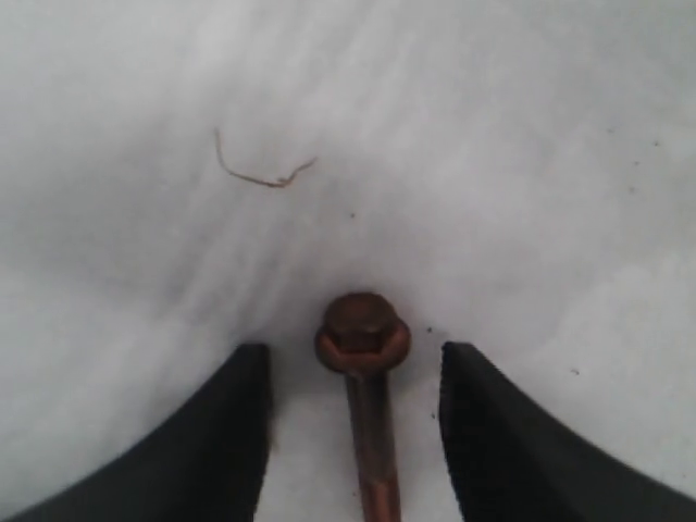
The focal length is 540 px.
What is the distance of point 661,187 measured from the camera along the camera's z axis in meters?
0.134

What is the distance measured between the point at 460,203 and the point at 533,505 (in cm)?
6.7

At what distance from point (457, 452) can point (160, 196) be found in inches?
2.97

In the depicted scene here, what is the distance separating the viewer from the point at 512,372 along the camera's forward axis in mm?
140

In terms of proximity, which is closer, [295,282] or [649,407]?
[295,282]

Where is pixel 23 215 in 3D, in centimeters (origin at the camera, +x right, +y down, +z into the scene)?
(-5.8, -0.4, 9.7)

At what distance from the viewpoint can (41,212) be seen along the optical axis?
98 millimetres

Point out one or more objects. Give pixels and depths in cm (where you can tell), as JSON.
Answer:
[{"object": "thin thread", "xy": [262, 181]}, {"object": "rusty bolt", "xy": [364, 371], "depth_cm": 11.3}]

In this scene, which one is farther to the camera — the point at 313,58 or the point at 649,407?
the point at 649,407

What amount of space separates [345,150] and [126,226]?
0.147ft

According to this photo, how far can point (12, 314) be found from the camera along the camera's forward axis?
0.335 feet

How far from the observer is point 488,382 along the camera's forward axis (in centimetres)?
9.6

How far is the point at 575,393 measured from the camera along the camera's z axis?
0.148 m

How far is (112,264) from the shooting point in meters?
0.104

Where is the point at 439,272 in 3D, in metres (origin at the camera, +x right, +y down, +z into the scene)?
(0.021, 0.008, 0.124)

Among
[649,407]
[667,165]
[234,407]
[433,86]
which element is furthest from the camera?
[649,407]

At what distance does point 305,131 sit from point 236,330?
0.045 metres

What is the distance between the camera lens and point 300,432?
12.8 centimetres
